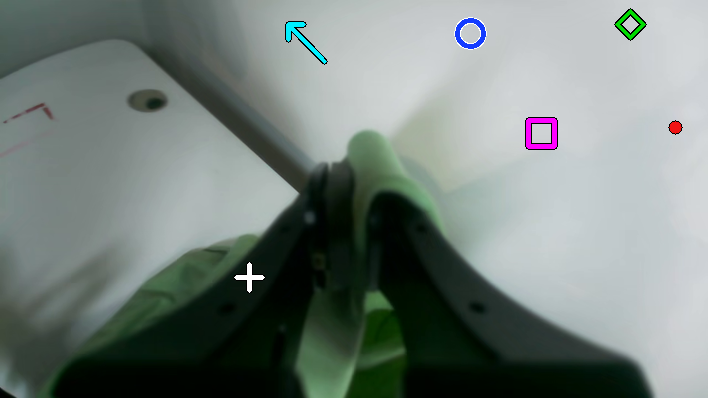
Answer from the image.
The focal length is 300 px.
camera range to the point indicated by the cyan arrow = 507 mm.
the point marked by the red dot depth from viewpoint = 292 mm.
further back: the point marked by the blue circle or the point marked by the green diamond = The point marked by the blue circle.
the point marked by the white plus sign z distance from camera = 68 mm.
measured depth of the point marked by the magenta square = 363 mm.
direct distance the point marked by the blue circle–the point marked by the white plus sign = 395 mm.
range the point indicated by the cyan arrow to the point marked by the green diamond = 454 mm.
